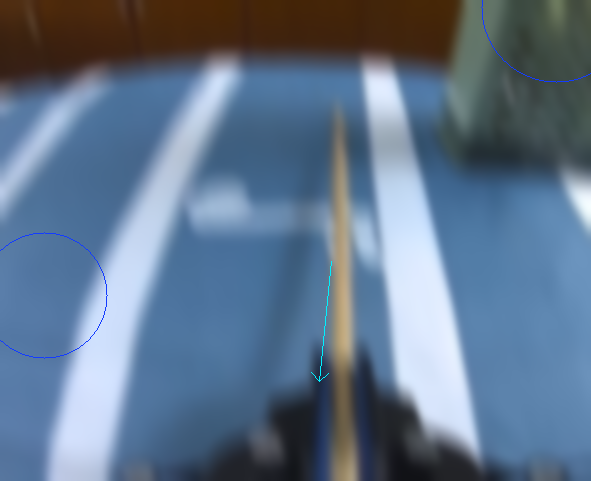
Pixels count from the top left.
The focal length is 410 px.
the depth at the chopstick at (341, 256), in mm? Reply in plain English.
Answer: It's about 159 mm away.
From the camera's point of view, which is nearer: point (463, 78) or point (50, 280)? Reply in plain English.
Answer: Should be point (50, 280).
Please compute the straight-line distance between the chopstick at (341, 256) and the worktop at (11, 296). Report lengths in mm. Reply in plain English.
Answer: My estimate is 168 mm.
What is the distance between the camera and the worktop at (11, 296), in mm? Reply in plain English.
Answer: Looks like 173 mm.
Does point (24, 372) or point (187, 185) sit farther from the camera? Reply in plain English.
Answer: It would be point (187, 185).
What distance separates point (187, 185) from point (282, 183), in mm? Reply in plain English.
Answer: It comes to 55 mm.
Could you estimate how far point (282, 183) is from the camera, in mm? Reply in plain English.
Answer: Maybe 226 mm.
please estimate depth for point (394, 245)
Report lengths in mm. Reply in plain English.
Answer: About 192 mm.
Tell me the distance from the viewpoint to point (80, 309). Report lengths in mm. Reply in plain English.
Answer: Somewhere near 169 mm.
